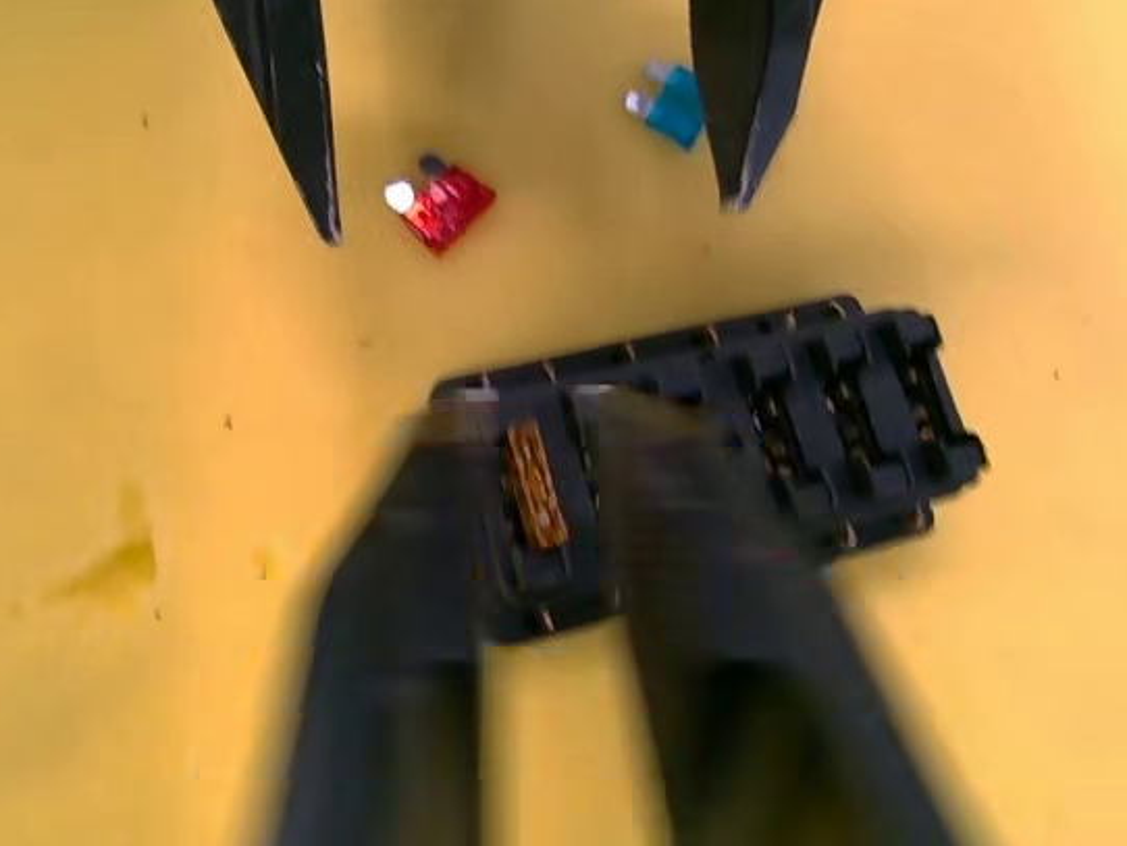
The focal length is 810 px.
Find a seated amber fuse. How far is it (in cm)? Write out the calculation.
Pixel: (541, 518)
Edges: (516, 425), (550, 548)
Size in pixels = sqrt((550 - 516)^2 + (548 - 425)^2) = 128 px
Actual size ≈ 2.1 cm
Distance = focal length * actual size / size in pixels = 810 * 2.1 / 128 = 13.3 cm
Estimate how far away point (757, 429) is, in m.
0.153
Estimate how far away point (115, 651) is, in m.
0.146
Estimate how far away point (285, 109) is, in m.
0.127
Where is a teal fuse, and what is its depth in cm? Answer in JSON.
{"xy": [676, 113], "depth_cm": 18.3}
